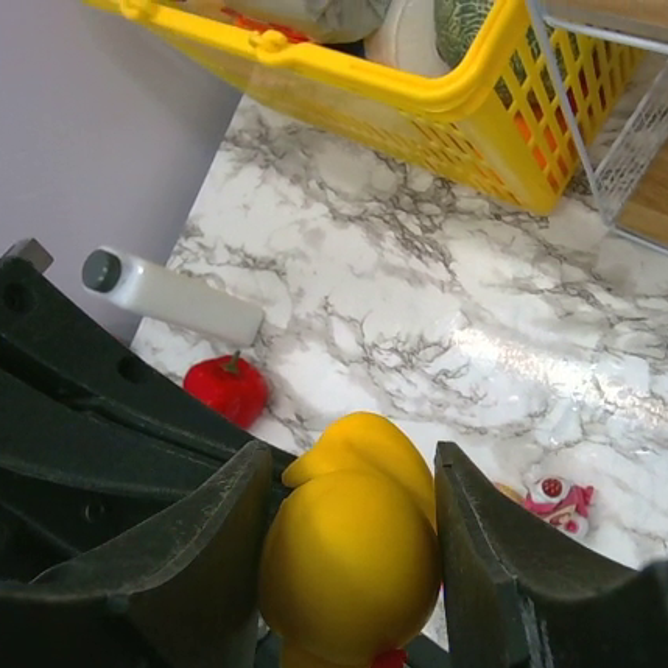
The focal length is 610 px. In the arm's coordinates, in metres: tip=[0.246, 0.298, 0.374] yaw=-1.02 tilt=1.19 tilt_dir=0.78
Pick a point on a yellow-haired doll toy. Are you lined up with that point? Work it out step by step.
Yellow-haired doll toy: at (352, 551)
Going straight down, the gripper lands at: (354, 457)
Offset right in the picture: about 0.016 m
Offset up in the picture: about -0.022 m
Picture right, in the arm's axes = (cos(yaw), sin(yaw)) = (cos(-1.02), sin(-1.02)) = (0.523, -0.852)
Picture up, in the arm's axes = (-sin(yaw), cos(yaw)) = (0.852, 0.523)
Move = offset right * picture right + offset up * picture up = 0.016 * (0.523, -0.852) + (-0.022) * (0.852, 0.523) = (-0.010, -0.025) m
Target = tip + move = (0.246, 0.298) + (-0.010, -0.025) = (0.236, 0.273) m
Length of the move = sqrt((-0.010)^2 + (-0.025)^2) = 0.027 m
Lined up (within 0.02 m)? 0.027 >= 0.02, so no
